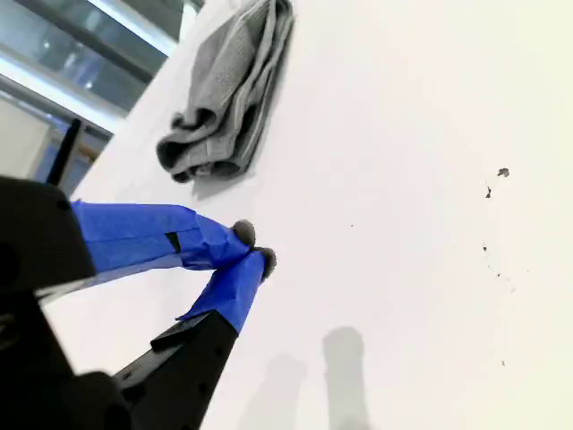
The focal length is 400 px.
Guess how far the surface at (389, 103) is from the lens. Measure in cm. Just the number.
22.0
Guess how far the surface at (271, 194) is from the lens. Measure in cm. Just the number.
26.7
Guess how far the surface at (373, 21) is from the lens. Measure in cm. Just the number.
27.2
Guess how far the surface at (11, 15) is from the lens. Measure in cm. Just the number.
221.1
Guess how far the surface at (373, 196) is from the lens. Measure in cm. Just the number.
19.7
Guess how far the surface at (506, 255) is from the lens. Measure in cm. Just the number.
13.8
